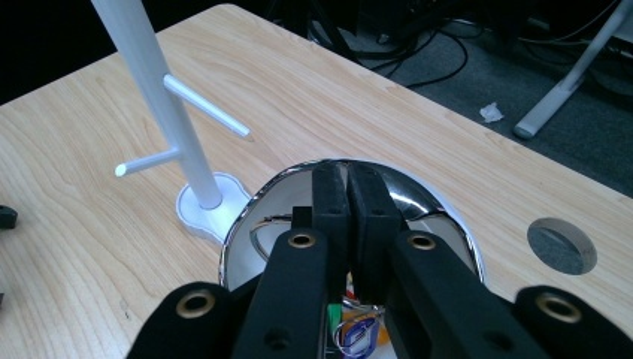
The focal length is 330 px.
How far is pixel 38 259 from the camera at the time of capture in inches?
10.52

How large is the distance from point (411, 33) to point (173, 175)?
1.509 m

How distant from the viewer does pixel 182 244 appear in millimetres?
270

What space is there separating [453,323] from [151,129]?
0.372 meters

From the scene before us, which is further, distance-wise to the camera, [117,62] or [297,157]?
[117,62]

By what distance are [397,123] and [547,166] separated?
0.479 feet

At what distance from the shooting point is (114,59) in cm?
43.9

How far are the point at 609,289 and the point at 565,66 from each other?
1.632 meters

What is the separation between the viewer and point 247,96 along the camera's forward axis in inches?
15.04

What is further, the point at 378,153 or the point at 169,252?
the point at 378,153

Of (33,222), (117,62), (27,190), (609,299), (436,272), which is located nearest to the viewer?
(436,272)

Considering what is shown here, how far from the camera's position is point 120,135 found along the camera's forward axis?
351 millimetres

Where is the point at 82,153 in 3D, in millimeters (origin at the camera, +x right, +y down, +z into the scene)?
(-244, -27, 337)

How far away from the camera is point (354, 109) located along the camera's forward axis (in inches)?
14.21

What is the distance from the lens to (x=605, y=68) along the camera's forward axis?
1.443 meters

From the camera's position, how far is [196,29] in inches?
18.80

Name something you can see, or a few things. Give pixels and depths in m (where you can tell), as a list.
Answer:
- blue paper clip (359, 334)
- post (160, 112): 0.192 m
- bowl (417, 198): 0.143 m

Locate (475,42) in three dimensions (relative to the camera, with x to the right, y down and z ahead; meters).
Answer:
(0.786, -0.672, 1.588)
